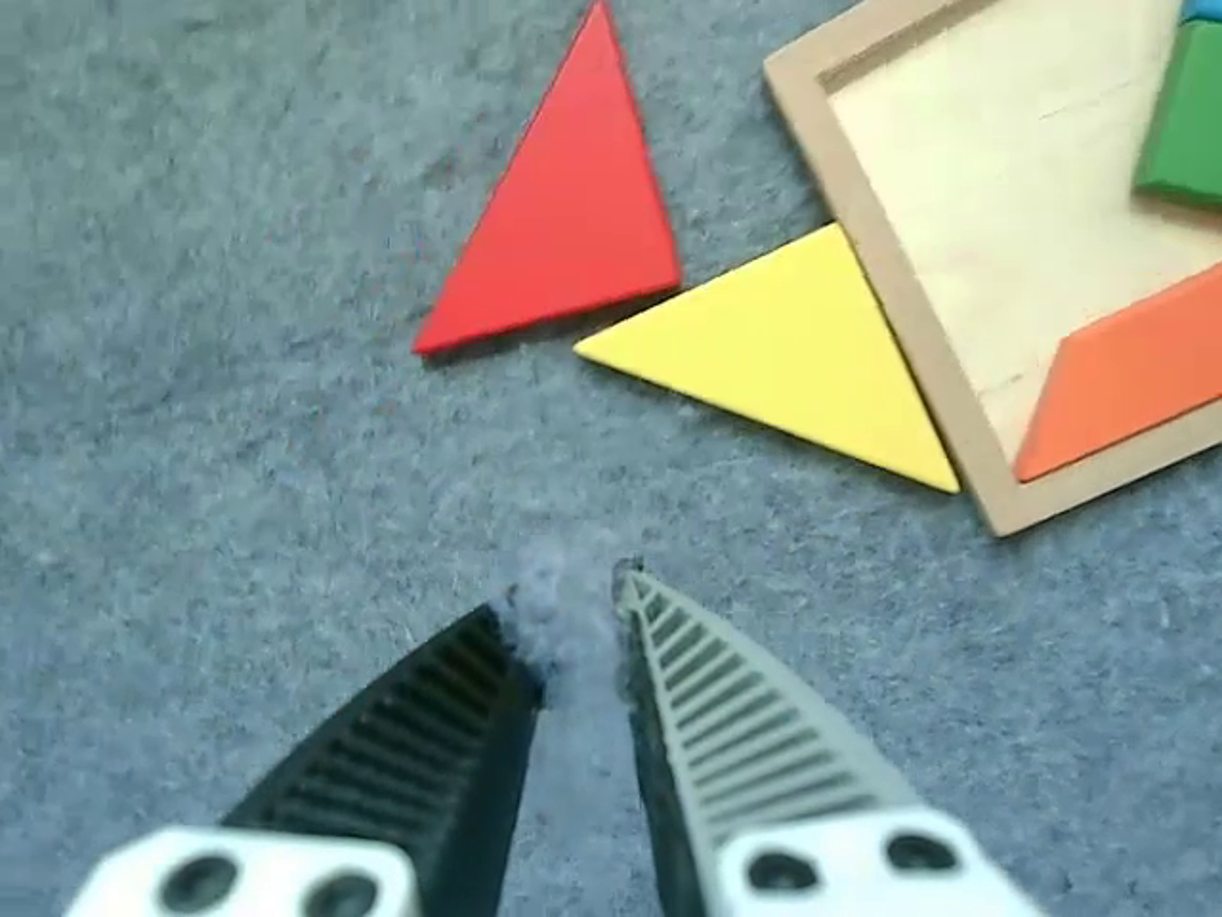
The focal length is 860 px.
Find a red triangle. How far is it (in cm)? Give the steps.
Location: (564, 201)
Edge pixels: (504, 173), (678, 264)
Apparent size = sqrt((678 - 504)^2 + (264 - 173)^2) = 196 px
True size ≈ 4.5 cm
Depth = focal length * true size / apparent size = 860 * 4.5 / 196 = 19.7 cm
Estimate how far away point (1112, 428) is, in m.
0.191
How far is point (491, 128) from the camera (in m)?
0.207
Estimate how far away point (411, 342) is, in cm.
21.7
